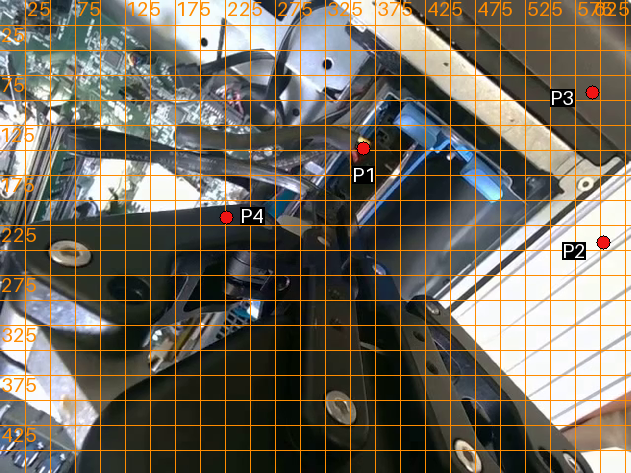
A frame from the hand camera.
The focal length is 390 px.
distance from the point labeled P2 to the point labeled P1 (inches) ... 10.5
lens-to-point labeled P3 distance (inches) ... 4.5
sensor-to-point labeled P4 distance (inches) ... 4.1
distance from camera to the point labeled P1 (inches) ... 5.7
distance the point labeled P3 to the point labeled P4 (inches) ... 4.5
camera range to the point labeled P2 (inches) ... 12.0
